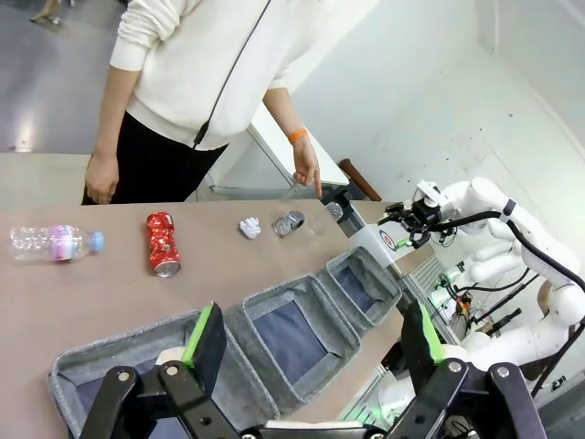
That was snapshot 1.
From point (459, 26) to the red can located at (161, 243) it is 10.1 feet.
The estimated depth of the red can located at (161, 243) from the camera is 1.9 feet.
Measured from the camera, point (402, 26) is 6.8 feet away.
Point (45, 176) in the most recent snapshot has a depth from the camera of 4.6 feet.
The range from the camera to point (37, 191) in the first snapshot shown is 4.3 feet.
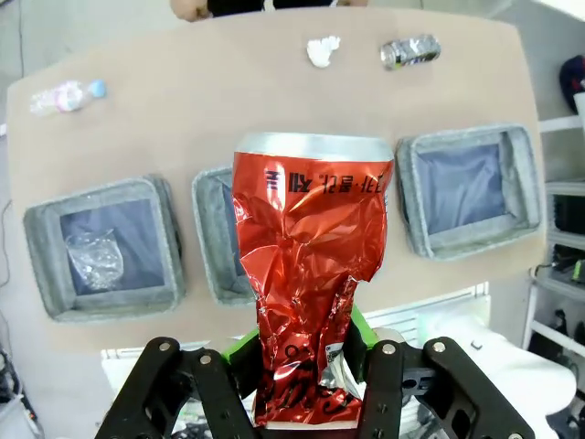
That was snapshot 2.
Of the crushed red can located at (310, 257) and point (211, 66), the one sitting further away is point (211, 66).
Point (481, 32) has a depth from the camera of 1.9 feet.
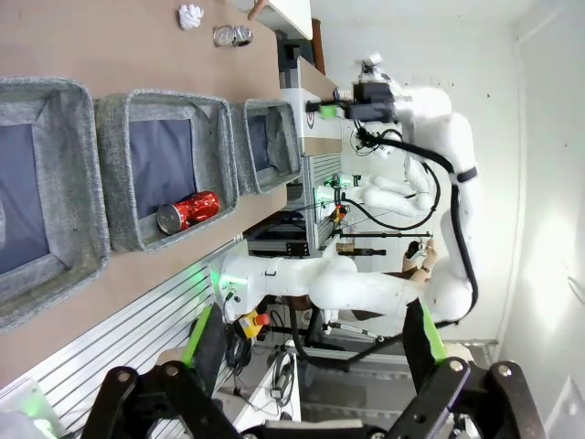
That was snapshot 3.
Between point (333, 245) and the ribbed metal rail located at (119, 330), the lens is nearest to the ribbed metal rail located at (119, 330).
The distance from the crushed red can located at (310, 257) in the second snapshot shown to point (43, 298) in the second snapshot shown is 2.0 feet.
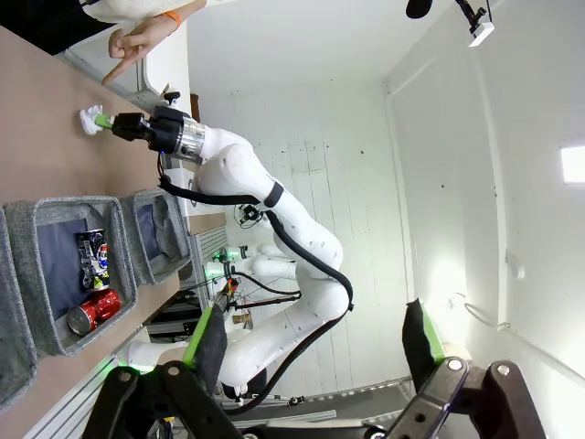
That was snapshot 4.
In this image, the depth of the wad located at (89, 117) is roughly 1.8 feet.
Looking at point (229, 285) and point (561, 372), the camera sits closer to point (561, 372).
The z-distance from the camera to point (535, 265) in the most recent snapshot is 5.2 feet.
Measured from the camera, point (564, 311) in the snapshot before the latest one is 6.3 feet away.
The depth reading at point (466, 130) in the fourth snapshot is 6.9 feet.
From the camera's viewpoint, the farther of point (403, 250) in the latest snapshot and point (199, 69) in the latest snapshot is point (403, 250) in the latest snapshot.
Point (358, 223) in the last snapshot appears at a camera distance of 11.8 feet.
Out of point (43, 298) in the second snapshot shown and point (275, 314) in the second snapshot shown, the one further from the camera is point (43, 298) in the second snapshot shown.
